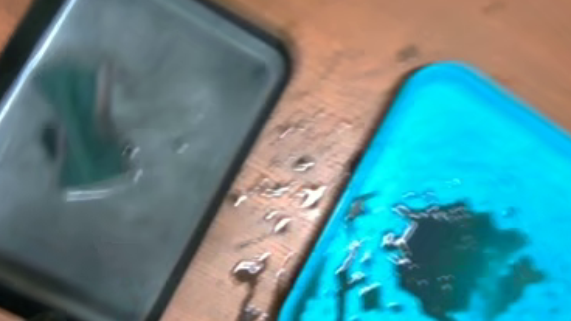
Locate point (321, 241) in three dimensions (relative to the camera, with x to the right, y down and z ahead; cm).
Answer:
(3.1, 6.7, 42.0)

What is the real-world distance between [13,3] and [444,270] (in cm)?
41.1

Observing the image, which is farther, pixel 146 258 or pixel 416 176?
pixel 416 176

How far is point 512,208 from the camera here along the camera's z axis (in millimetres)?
453

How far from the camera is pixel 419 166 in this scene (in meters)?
0.439

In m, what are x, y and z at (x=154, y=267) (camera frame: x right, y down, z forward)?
(-0.101, 0.083, 0.397)

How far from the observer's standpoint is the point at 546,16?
1.543ft

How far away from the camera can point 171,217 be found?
1.313 ft

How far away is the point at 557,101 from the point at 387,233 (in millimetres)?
215

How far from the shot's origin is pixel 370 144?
43.6cm

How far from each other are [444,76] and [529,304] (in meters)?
0.226

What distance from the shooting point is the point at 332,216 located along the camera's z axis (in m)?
0.424

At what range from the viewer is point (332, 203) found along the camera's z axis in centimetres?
42.9

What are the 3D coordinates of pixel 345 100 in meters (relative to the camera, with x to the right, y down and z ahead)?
(0.052, -0.052, 0.433)

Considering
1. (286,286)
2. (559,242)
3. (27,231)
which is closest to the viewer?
(27,231)

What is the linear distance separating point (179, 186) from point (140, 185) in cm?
2.9

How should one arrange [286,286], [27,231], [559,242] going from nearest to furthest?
[27,231] < [286,286] < [559,242]

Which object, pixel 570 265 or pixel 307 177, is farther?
pixel 570 265

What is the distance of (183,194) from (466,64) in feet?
0.906

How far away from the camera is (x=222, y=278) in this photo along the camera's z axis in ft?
1.352

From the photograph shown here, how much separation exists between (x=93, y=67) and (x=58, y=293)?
0.565 ft

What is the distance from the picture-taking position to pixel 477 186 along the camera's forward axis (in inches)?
17.63
